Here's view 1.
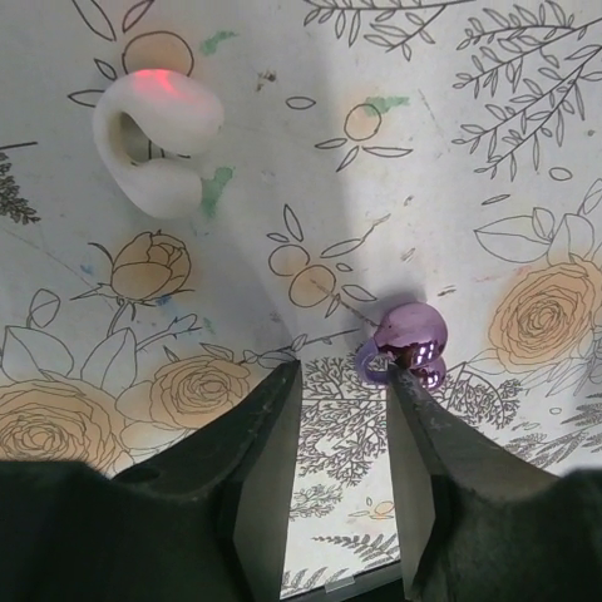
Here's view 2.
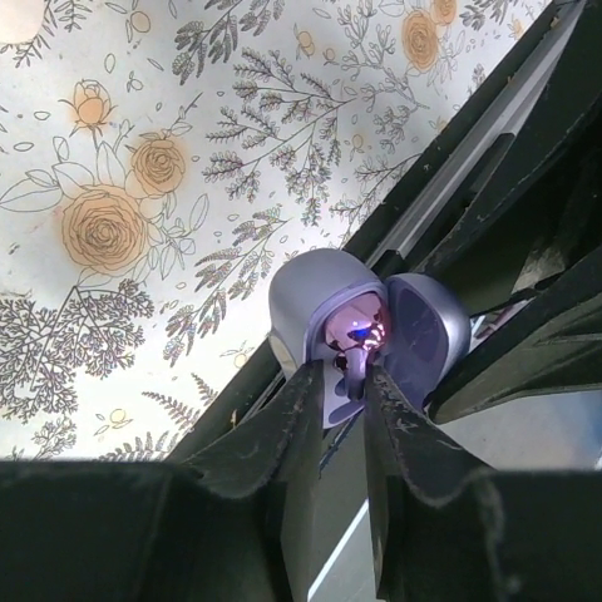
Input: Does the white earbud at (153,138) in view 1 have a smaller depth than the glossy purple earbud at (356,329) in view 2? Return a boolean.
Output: true
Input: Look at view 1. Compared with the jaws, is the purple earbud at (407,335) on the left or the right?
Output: right
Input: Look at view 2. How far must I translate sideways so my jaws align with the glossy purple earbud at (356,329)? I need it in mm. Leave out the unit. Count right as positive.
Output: 4
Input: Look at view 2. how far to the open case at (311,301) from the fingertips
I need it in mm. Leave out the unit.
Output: 26
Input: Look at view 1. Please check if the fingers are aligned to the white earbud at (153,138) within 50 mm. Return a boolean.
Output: false
